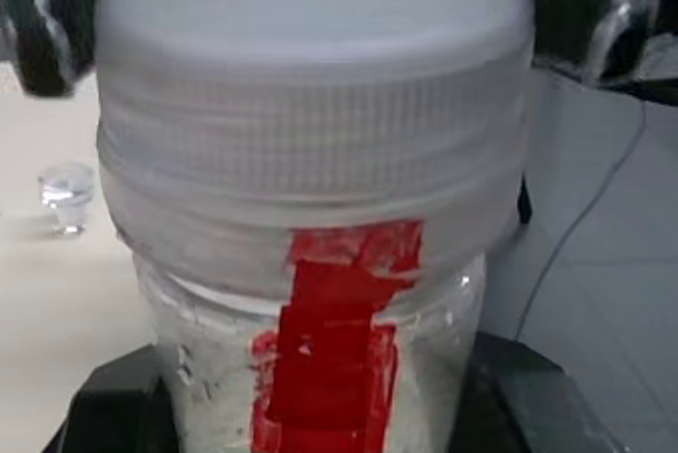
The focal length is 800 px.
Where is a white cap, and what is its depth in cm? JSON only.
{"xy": [332, 119], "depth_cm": 5.2}
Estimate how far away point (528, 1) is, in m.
0.07
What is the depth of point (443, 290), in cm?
6.3
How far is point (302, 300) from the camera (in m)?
0.06
